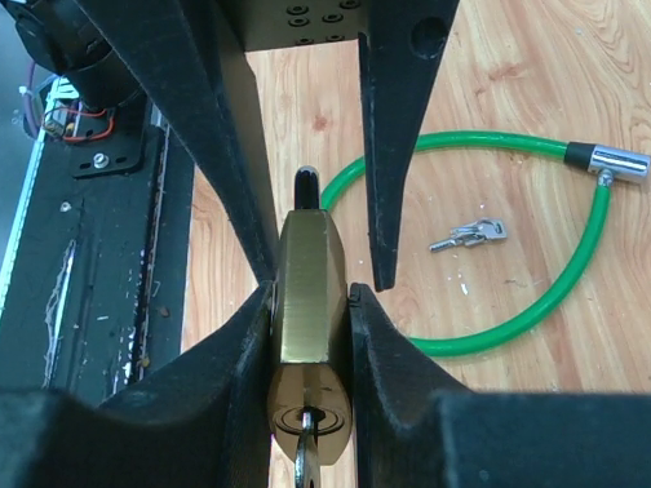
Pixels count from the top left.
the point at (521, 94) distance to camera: 466 millimeters
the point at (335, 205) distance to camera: 448 millimeters
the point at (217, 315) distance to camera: 424 millimeters
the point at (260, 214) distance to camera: 151 millimeters
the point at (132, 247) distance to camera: 470 millimeters
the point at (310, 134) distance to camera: 490 millimeters
